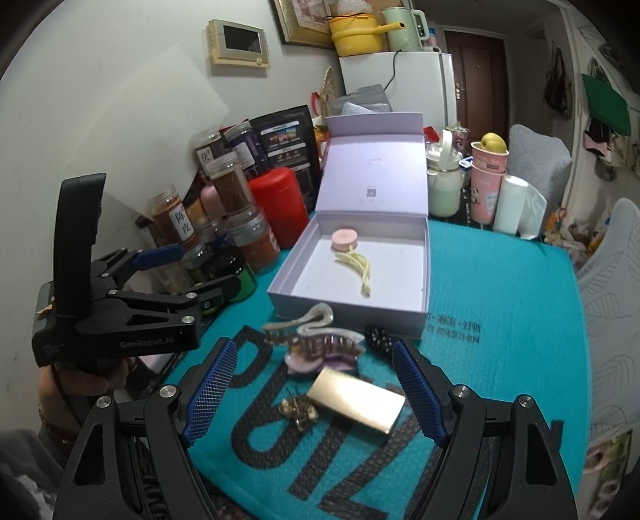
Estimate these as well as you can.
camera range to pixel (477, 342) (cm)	27.2
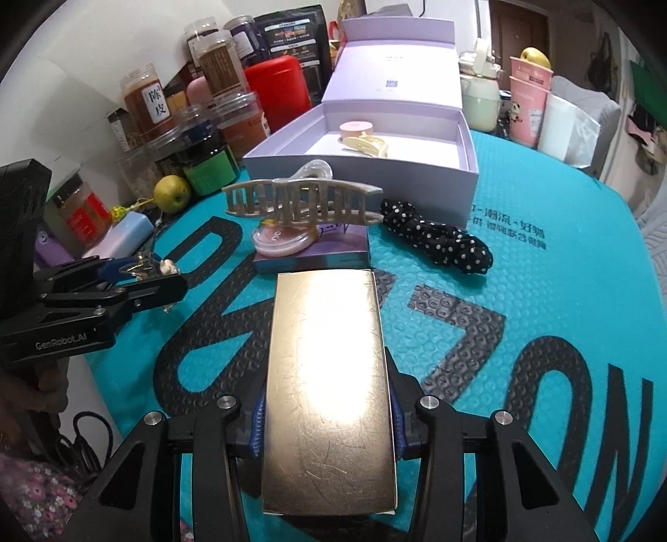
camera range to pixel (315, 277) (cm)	10.9
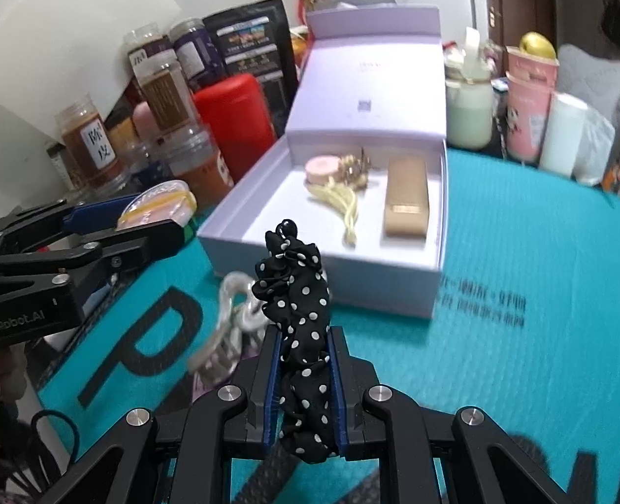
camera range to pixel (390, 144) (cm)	36.5
